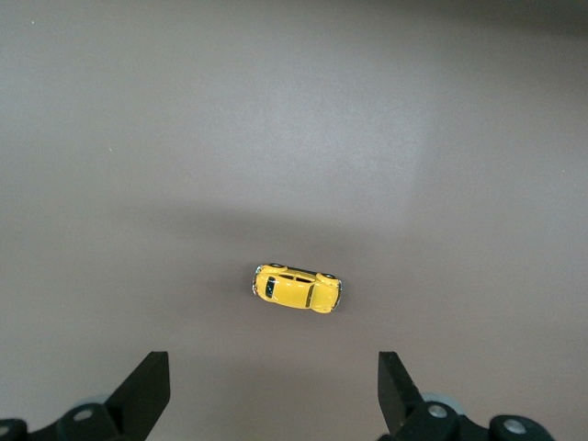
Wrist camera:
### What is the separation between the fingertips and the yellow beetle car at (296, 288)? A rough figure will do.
About 26 centimetres.

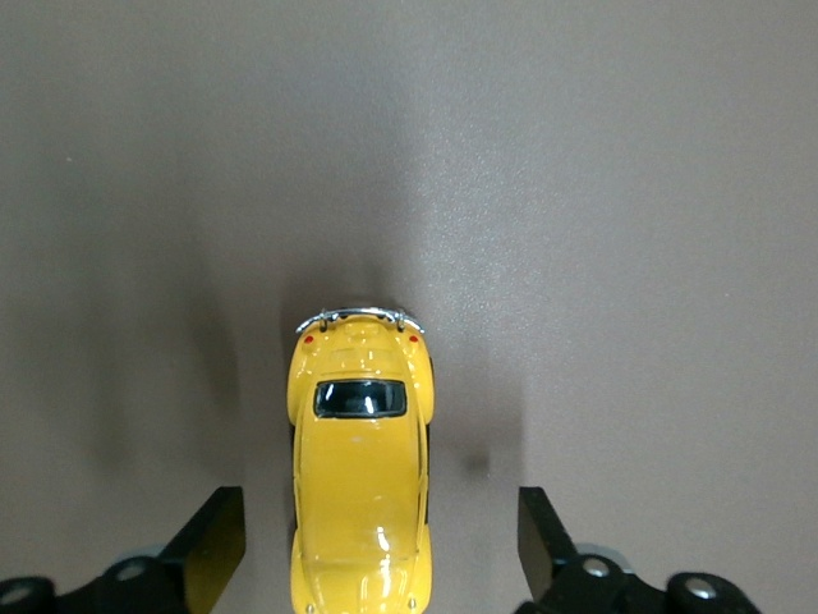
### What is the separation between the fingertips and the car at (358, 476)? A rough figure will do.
About 3 centimetres.

